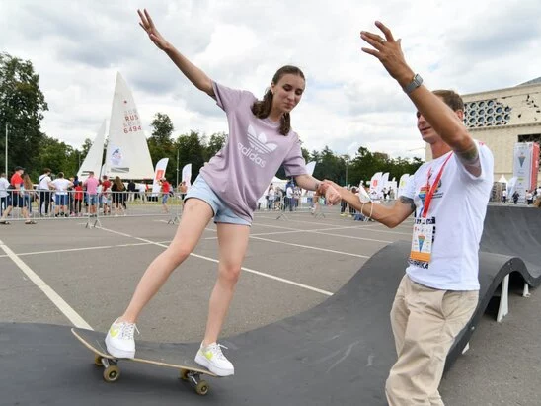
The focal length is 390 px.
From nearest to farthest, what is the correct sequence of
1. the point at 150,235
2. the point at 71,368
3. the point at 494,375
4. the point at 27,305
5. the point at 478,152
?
the point at 478,152
the point at 71,368
the point at 494,375
the point at 27,305
the point at 150,235

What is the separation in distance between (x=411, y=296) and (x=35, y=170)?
66.4 metres

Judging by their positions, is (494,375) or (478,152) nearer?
(478,152)

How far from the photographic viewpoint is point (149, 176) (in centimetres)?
2288

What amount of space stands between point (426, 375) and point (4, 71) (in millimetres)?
63015

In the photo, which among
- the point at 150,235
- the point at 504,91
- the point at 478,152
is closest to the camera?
the point at 478,152

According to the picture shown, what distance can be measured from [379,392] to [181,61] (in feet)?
7.90

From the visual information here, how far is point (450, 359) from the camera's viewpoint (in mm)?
2675

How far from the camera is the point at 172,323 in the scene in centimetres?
386

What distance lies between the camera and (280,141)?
2523mm

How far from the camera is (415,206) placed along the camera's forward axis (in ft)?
7.82

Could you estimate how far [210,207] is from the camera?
91.2 inches

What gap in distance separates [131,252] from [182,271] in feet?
6.94

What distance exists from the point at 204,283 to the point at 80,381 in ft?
11.4

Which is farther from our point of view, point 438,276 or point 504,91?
point 504,91

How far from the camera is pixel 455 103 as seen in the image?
203 centimetres

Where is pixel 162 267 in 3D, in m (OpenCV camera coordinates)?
(-0.61, 0.36, 2.16)

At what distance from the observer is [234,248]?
2403 mm

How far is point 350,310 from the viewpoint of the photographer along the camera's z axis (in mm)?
3815

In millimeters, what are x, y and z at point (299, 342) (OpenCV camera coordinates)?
(238, 1147, 3187)

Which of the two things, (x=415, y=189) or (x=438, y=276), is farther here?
(x=415, y=189)

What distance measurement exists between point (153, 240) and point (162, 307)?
5663 mm

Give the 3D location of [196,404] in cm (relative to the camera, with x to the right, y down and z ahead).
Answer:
(-40, 110, 211)
